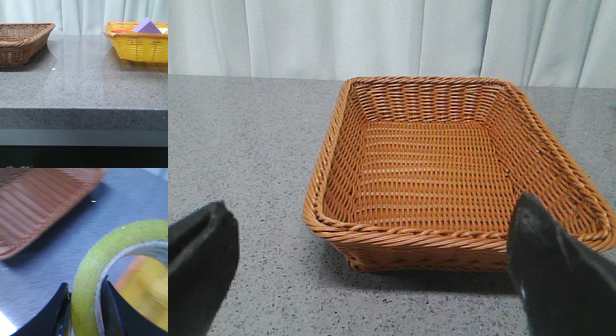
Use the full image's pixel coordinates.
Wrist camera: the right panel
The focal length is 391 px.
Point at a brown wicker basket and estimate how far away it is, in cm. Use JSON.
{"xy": [447, 238], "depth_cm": 27.6}
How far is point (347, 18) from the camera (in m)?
0.693
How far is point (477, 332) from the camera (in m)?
0.286
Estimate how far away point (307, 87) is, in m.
0.705
